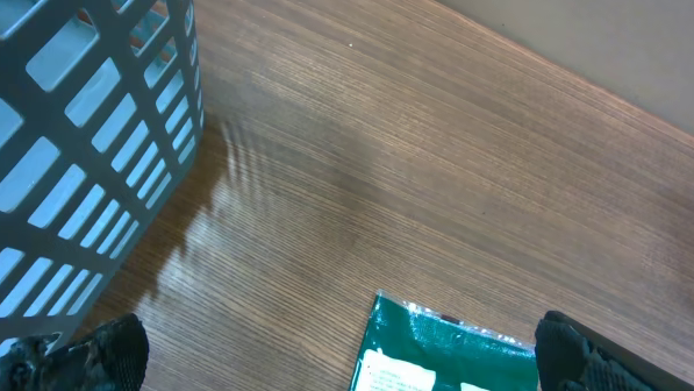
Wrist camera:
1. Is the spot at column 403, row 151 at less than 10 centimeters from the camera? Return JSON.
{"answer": false}
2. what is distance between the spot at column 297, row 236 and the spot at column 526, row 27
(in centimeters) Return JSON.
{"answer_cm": 33.4}
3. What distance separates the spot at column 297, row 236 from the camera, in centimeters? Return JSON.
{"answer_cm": 30.4}
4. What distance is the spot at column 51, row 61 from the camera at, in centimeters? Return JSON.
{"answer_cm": 30.8}
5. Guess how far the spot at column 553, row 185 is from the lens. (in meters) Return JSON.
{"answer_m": 0.361}
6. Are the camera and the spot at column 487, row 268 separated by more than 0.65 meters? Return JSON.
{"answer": false}
